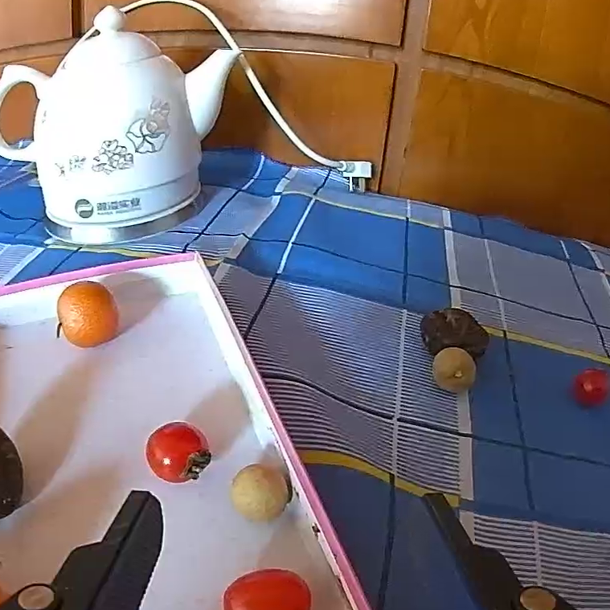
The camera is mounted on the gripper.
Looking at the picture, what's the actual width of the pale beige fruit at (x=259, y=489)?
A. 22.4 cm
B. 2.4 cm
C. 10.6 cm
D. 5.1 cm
B
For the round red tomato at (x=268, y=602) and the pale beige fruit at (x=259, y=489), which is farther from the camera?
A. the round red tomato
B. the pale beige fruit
B
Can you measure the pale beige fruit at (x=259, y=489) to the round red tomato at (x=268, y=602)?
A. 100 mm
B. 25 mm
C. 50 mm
C
